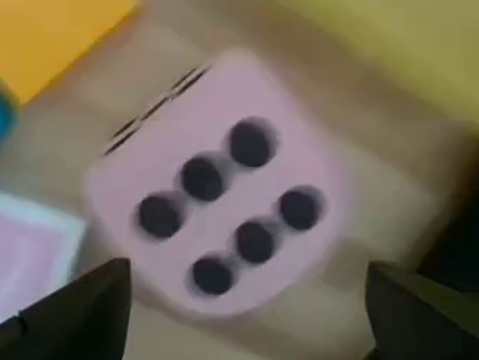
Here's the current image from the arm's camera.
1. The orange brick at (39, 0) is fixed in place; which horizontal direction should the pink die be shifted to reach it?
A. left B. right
A
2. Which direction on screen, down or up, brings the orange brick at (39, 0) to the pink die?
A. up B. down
B
